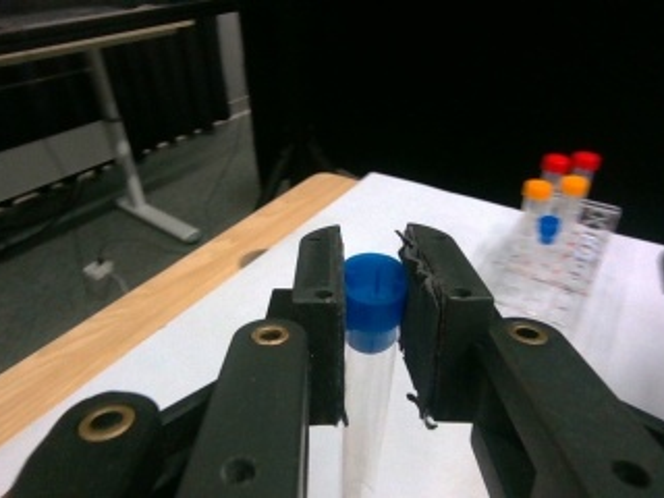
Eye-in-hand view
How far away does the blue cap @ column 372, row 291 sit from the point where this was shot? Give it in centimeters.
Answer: about 9 centimeters
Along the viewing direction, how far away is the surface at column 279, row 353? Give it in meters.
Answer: about 0.07 meters
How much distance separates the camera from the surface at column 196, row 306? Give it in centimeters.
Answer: about 45 centimeters
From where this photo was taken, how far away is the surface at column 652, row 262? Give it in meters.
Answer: about 0.49 meters
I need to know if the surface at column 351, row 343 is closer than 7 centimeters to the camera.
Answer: no
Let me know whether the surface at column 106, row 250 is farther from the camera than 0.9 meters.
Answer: yes
